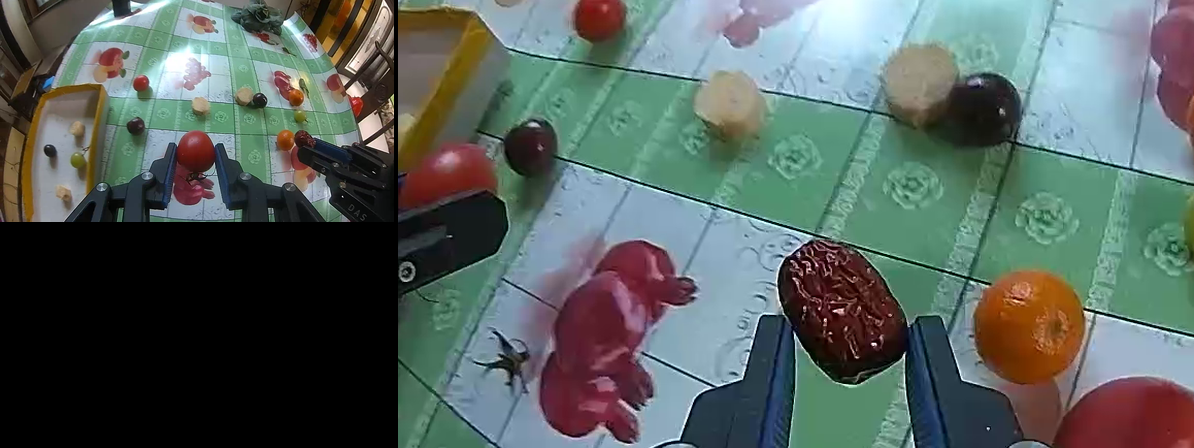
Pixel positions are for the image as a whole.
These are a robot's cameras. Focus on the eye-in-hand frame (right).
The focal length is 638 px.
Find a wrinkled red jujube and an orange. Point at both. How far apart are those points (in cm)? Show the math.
Wrinkled red jujube: pixel (841, 311), depth ~ 11.8 cm
Orange: pixel (1029, 326), depth ~ 17.8 cm
Difference in the image plane ~ 5.9 cm
Depth difference = 17.8 - 11.8 = 6.0 cm
Straight-line distance = sqrt(difference in the image plane**2 + depth difference**2) = sqrt(5.9**2 + 6.0**2) = 8.4 cm
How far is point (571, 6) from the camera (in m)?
0.37
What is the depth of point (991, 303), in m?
0.19
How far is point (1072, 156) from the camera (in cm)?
23.3
